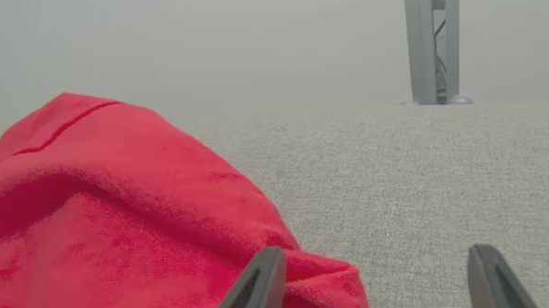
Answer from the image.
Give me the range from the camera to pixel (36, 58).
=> around 34 inches
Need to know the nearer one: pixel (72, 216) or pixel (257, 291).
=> pixel (257, 291)
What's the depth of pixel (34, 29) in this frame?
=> around 33 inches
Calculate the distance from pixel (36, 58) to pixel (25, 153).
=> around 29 inches
